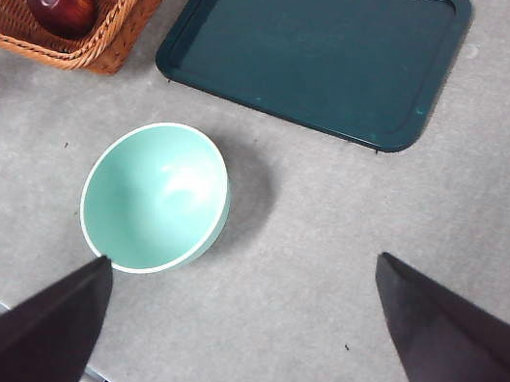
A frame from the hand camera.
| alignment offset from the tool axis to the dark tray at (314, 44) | 6.5cm to the right / 2.8cm up |
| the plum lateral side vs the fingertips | left |
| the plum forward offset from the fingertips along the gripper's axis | 37.4cm |
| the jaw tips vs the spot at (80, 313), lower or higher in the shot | higher |
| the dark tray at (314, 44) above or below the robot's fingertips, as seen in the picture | above |
